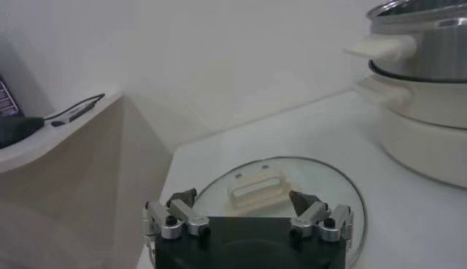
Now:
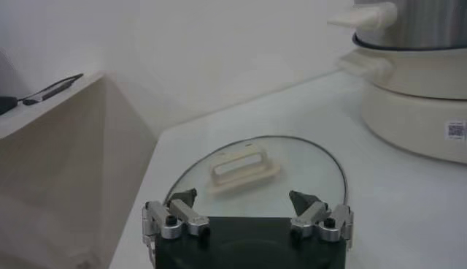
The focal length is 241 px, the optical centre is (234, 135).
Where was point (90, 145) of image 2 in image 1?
[107, 160]
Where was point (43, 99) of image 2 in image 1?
[70, 120]
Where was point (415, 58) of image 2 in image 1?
[435, 89]
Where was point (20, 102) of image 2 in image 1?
[47, 122]
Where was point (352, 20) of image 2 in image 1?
[370, 52]
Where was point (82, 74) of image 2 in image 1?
[104, 95]
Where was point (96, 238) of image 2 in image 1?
[109, 252]
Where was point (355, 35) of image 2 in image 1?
[372, 62]
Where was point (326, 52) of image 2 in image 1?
[340, 72]
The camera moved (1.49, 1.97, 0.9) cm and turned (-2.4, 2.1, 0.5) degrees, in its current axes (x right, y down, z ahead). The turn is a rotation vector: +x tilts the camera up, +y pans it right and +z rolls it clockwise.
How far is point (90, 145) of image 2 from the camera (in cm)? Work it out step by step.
Match in image 1: (107, 160)
Lens distortion: small
With the camera's turn undone = (107, 160) rotated by (2.4, -2.1, -0.5) degrees = (96, 151)
Parallax in x = 96 - 90 = 6 px, too small to triangulate
Estimated depth: about 67.2 cm
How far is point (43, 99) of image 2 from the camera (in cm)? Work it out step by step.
Match in image 1: (70, 120)
Lens distortion: small
With the camera's turn undone = (70, 120) rotated by (2.4, -2.1, -0.5) degrees = (56, 111)
Parallax in x = 56 - 43 = 13 px
Pixels from centre = 56 - 234 = -178 px
Depth = (focal length * move right - pixels from centre * move ahead) / parallax = (241 * 1.49 - (-178) * 0.9) / 13 = (359.09 - (-160.2)) / 13 = 519.29 / 13 = 39.9 cm
